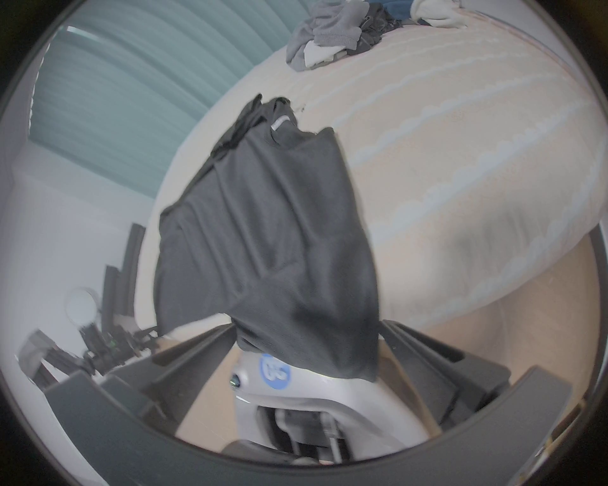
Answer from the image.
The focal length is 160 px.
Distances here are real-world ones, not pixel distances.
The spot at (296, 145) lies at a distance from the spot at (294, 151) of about 1.0 centimeters.
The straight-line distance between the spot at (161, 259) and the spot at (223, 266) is 38.7 centimeters.
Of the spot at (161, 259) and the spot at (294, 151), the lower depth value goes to the spot at (294, 151).
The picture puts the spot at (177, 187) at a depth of 53.1 centimeters.
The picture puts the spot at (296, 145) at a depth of 18.6 centimeters.
